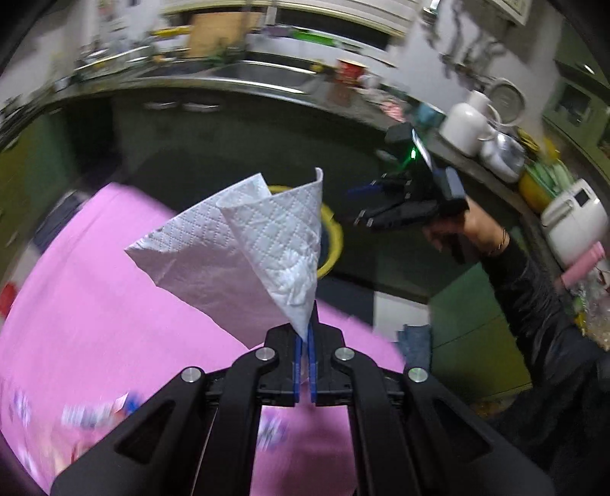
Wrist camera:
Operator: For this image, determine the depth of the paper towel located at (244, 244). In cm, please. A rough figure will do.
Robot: Depth: 8 centimetres.
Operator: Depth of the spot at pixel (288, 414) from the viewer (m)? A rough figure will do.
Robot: Close to 0.22 metres.
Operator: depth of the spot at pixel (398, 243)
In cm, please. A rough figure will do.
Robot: About 91 centimetres from the camera.
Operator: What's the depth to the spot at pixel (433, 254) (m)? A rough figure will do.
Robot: Roughly 0.91 metres.
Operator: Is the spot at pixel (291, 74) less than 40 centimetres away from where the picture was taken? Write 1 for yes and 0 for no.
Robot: 0
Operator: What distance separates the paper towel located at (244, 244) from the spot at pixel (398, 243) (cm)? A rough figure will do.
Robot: About 93 centimetres apart.
